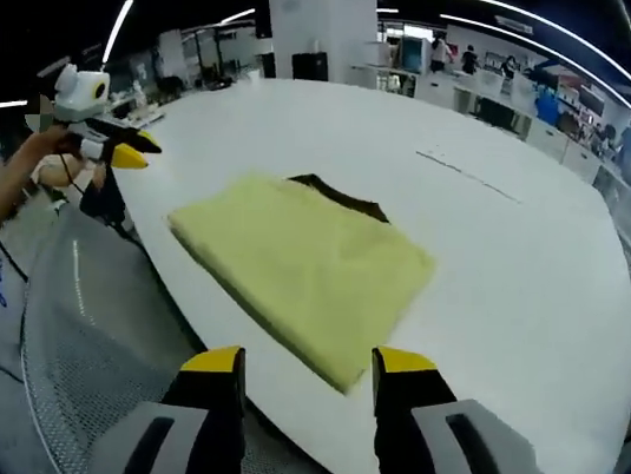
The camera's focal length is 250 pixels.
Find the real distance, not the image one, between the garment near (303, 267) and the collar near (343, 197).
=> 142 mm
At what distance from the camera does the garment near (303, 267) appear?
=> 301 mm
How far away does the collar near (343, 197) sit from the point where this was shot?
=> 385 mm
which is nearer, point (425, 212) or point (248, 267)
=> Point (248, 267)
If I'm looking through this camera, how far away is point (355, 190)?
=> 425 mm
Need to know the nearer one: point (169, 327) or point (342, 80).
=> Point (169, 327)
